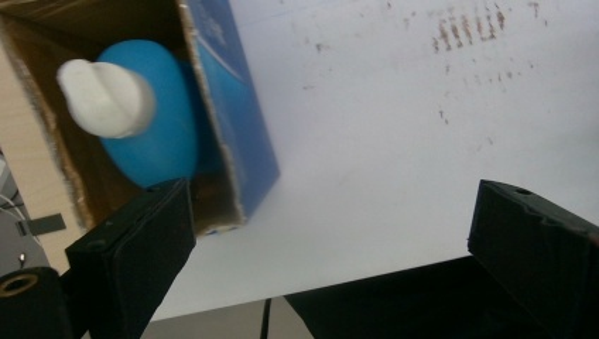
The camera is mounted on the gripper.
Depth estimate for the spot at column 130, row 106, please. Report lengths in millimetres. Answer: 137 millimetres.
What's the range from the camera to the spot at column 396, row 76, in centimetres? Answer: 31.4 centimetres.
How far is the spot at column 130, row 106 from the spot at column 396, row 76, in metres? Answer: 0.258 metres.
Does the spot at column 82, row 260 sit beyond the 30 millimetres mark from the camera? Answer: Yes.
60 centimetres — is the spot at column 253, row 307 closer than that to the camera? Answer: No.
